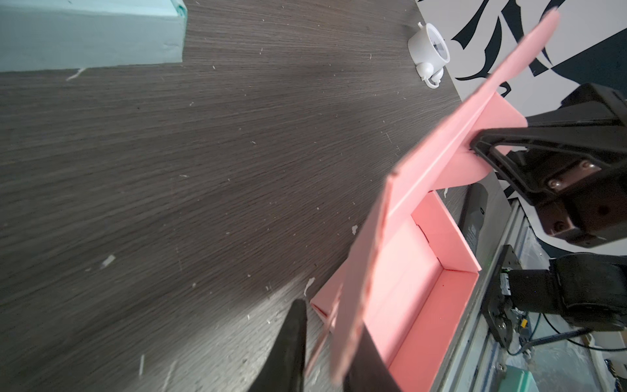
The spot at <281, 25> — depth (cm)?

25.8 cm from the camera.

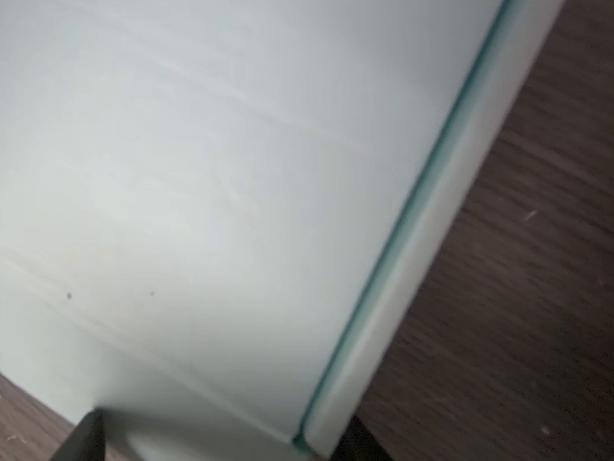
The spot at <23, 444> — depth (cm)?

11.8 cm from the camera.

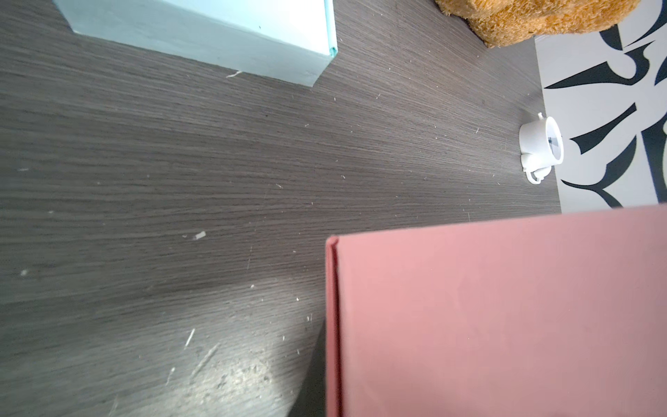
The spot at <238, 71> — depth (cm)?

17.8 cm from the camera.

